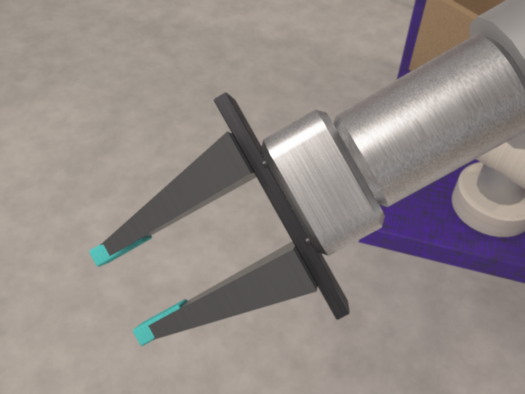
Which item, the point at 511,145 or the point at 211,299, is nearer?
the point at 211,299

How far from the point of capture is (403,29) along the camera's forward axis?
7.053 ft

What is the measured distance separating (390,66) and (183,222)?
0.932m

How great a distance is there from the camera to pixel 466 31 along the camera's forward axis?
2.483ft

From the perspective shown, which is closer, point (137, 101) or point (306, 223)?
point (306, 223)

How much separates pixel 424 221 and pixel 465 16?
27.2cm

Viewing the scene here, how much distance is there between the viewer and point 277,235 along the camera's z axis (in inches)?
58.68

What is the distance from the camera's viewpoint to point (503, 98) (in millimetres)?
211

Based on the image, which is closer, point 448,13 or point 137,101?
point 448,13

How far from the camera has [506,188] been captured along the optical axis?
630 millimetres

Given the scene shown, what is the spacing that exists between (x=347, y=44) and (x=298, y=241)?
76.29 inches

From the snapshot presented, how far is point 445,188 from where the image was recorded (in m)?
0.710

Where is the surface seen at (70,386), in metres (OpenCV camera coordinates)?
(-0.387, 0.380, 1.210)

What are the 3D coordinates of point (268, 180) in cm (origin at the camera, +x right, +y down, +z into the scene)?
(0.2, -0.6, 23.0)

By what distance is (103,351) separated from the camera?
49.73 inches

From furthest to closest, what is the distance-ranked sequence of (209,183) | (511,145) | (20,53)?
(20,53), (511,145), (209,183)

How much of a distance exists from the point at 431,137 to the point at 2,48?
204.1 centimetres

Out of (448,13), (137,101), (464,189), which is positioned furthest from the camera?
(137,101)

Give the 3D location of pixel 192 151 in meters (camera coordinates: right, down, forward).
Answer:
(-0.196, -0.127, 1.683)

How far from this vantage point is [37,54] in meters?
1.964

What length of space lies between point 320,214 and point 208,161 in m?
0.047

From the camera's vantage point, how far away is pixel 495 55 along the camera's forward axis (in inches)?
8.37

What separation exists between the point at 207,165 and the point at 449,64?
96 millimetres
